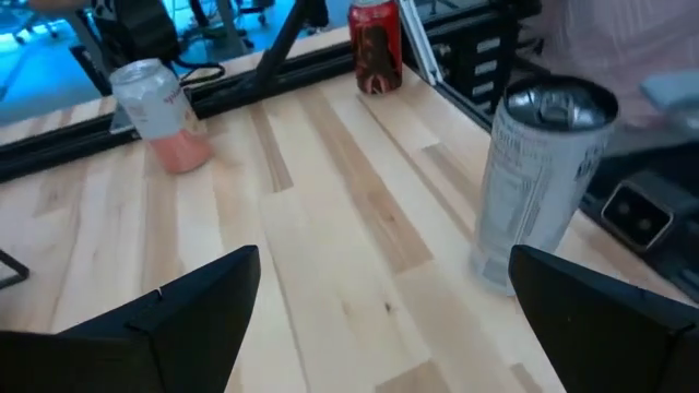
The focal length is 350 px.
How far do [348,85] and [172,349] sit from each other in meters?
0.492

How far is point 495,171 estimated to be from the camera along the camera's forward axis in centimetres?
20.0

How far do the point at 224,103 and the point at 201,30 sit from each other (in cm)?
190.4

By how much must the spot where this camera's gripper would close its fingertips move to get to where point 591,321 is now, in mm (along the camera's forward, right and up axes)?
(-34, 41, -7)

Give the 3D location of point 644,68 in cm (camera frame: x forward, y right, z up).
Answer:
(145.3, 121.5, 54.7)

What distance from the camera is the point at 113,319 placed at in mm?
62

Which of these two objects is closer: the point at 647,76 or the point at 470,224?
the point at 470,224

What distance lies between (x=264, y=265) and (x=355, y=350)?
0.373 feet

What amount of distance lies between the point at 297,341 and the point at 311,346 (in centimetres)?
1.2

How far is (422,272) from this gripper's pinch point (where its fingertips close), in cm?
19.5

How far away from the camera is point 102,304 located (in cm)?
31.2

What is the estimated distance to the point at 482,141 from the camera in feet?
1.305

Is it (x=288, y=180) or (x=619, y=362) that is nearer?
(x=619, y=362)

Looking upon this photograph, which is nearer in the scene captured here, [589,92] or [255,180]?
[589,92]

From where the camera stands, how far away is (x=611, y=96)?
17.3 centimetres

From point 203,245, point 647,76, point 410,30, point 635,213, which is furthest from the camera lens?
point 647,76

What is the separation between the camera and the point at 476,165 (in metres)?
0.373

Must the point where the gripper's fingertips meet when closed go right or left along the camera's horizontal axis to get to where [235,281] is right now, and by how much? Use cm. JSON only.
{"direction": "left", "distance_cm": 3.9}

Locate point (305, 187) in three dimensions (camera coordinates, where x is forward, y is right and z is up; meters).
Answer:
(0.382, -0.051, 0.014)

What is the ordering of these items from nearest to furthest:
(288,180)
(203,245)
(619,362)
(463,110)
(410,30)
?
(619,362) → (203,245) → (288,180) → (463,110) → (410,30)

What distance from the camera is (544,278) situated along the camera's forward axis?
90 mm

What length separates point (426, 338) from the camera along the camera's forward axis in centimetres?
25.7

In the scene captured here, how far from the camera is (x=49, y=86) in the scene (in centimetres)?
215.4

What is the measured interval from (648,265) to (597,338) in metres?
0.268

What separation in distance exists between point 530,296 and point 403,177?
28.1cm

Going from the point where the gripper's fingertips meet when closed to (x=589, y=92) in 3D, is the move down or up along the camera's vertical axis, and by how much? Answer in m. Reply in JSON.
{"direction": "up", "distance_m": 0.073}

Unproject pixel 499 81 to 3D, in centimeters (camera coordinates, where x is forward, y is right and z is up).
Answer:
(65.0, 27.2, 21.9)
